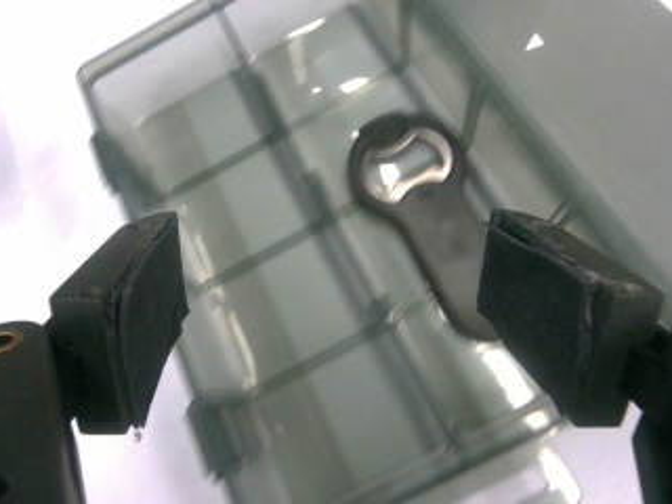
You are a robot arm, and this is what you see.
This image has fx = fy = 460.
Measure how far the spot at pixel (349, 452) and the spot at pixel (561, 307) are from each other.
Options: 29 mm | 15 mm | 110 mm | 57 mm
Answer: 110 mm
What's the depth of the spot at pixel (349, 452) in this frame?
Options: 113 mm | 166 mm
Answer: 166 mm
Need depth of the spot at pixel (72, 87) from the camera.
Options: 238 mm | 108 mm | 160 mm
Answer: 238 mm
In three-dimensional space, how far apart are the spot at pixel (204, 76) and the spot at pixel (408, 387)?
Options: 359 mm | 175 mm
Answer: 175 mm
